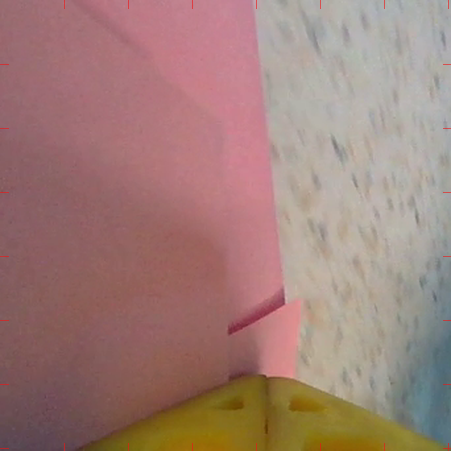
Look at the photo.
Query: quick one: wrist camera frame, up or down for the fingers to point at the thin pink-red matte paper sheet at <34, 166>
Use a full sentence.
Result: Going by the hand-eye camera, the hand must shift toward the thin pink-red matte paper sheet at <34, 166> up.
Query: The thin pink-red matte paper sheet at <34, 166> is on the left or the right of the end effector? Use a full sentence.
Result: The lateral correction needed for the thin pink-red matte paper sheet at <34, 166> is to the left.
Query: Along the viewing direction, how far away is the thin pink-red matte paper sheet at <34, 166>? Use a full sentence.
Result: In this image, the depth of the thin pink-red matte paper sheet at <34, 166> is roughly 58 mm.
